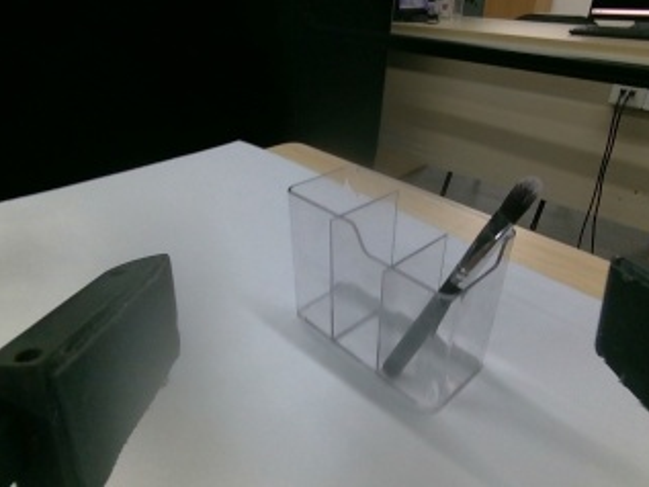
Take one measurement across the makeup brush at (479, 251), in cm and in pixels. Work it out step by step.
Real size ≈ 13.8 cm
Edges: (386, 374), (535, 179)
Size in pixels = √((535 - 386)² + (374 - 179)²) = 245 px
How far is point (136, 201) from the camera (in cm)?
48.6
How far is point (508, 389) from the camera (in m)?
0.269
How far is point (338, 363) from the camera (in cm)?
28.8
